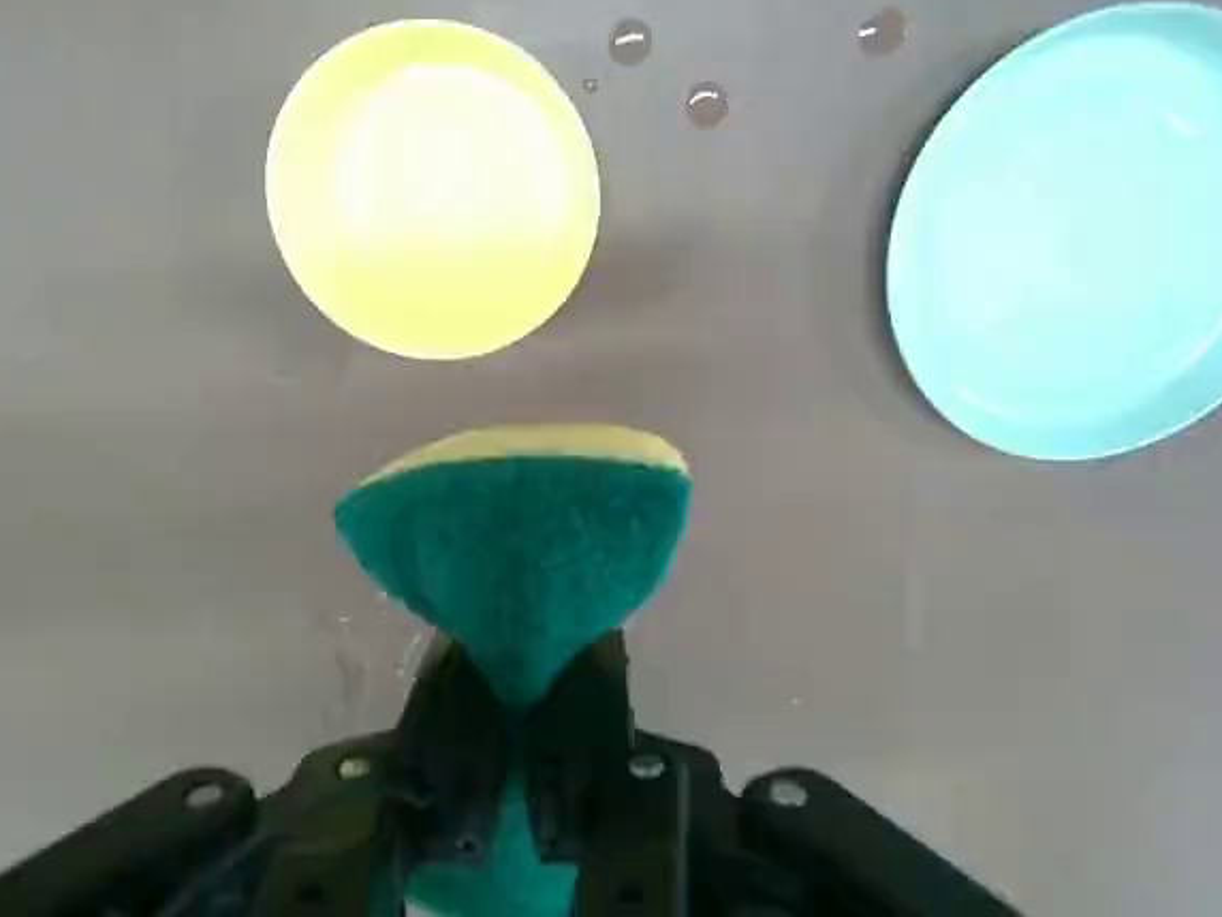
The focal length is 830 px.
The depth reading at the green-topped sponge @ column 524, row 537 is 0.13 meters.
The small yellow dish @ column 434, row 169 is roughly 0.12 meters across.
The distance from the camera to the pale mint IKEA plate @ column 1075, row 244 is 0.35 meters.
